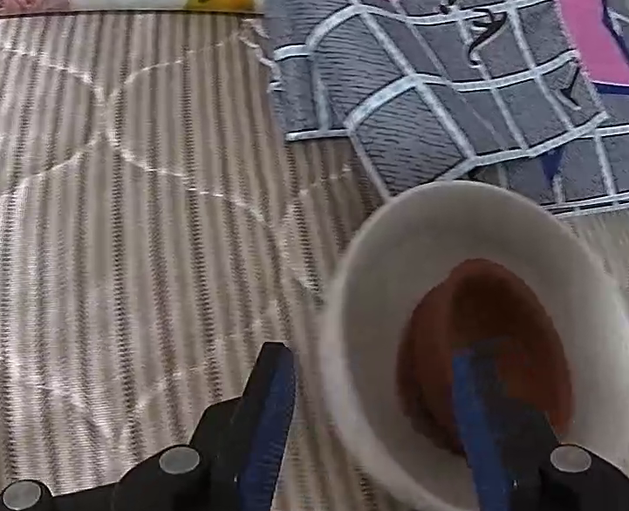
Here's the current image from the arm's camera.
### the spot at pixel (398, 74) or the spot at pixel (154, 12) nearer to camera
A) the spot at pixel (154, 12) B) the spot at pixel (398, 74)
B

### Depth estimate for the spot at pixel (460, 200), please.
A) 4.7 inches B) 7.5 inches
B

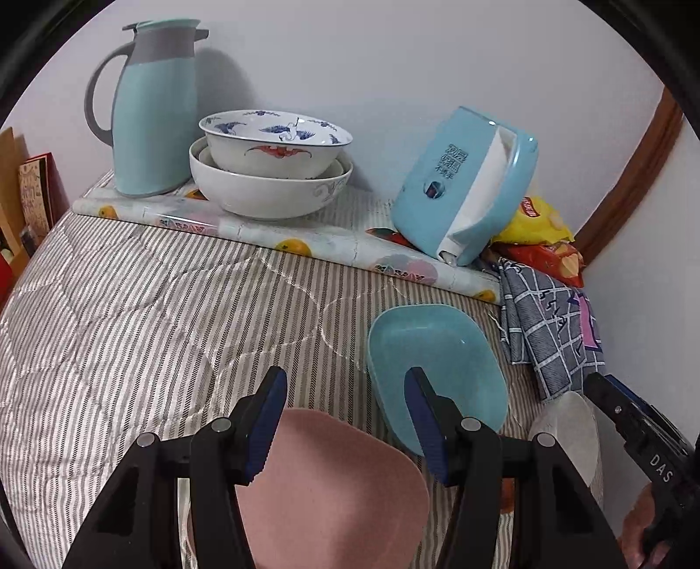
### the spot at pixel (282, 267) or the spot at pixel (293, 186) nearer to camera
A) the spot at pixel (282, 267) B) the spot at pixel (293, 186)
B

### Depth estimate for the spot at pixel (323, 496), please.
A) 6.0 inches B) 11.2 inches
A

